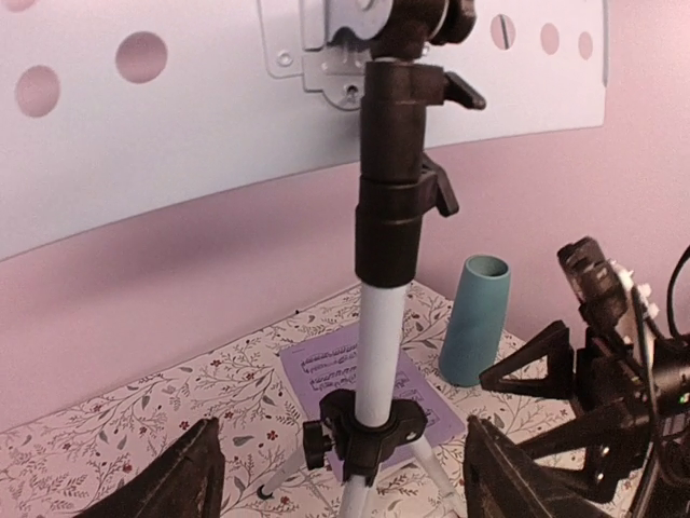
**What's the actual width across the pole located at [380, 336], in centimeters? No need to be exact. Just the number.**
2

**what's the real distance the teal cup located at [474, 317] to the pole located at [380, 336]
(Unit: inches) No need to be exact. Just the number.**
16

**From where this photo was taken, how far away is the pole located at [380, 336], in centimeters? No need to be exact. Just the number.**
15

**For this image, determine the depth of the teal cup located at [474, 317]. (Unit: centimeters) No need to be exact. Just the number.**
51

